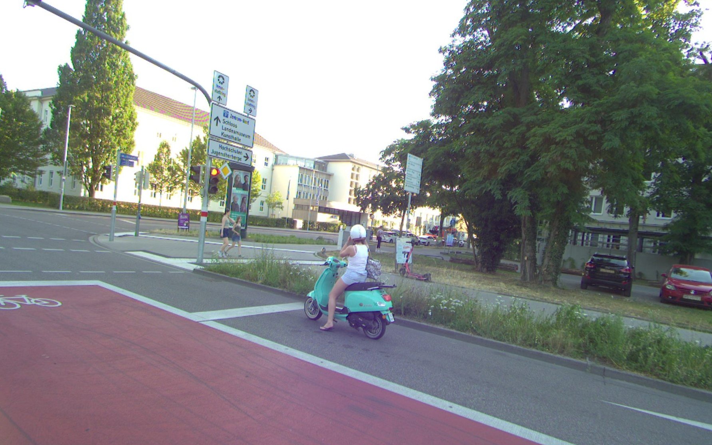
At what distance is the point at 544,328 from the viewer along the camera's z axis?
23.1 feet

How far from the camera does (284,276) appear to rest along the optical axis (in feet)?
32.5

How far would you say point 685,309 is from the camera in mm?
14697

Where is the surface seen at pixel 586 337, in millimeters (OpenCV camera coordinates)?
(3872, 1861, 6666)

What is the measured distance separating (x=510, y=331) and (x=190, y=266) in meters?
9.11

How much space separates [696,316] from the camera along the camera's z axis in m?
12.1

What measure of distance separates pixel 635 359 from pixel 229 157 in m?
11.5

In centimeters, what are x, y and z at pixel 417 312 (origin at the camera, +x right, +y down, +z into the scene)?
(123, 175, 791)

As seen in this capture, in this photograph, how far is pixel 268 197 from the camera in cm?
6207

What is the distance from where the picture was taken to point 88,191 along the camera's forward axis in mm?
39528

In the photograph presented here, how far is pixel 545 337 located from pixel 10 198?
45182mm

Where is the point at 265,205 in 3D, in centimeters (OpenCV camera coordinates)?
(-1744, -309, 7583)

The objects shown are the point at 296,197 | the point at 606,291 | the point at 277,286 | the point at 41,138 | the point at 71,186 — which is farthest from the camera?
the point at 296,197

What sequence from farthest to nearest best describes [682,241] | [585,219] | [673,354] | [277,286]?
[682,241] > [585,219] > [277,286] > [673,354]

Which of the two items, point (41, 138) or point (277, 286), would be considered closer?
point (277, 286)

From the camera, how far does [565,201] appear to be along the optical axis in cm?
1503

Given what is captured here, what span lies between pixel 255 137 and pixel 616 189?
12005mm

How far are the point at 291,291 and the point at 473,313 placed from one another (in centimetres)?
402

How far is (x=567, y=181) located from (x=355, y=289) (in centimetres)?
1176

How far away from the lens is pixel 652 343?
19.0 feet

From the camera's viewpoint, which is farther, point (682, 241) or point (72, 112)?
point (72, 112)

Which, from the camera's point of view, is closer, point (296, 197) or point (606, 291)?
point (606, 291)

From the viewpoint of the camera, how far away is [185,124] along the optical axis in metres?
59.0
